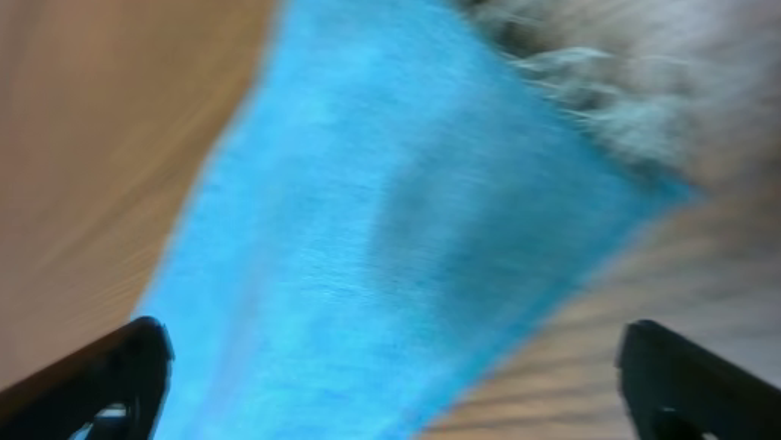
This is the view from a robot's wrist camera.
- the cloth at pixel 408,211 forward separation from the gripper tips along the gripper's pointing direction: 9.1 centimetres
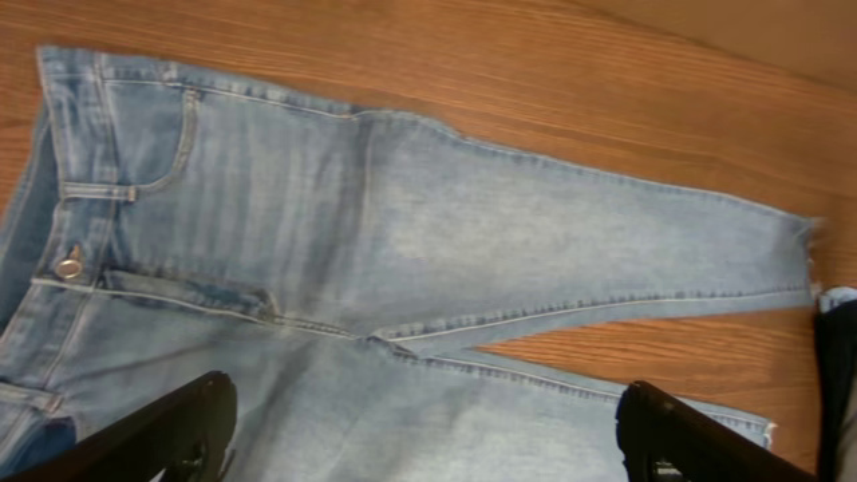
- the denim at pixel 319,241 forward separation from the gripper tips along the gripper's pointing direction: 30.7 centimetres
